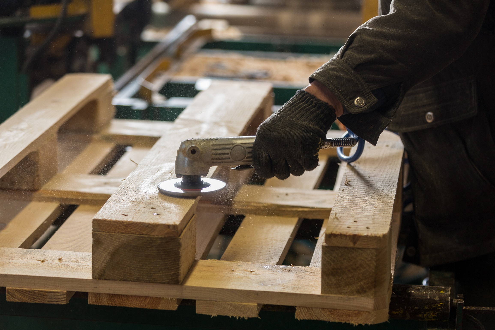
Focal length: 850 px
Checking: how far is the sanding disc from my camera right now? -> around 1.53 m
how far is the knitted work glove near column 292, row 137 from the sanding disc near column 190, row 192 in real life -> around 0.22 m
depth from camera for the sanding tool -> around 1.51 m
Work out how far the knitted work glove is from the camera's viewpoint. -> around 1.45 m
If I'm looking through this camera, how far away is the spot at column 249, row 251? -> around 1.63 m
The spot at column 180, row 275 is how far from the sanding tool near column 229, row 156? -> around 0.24 m
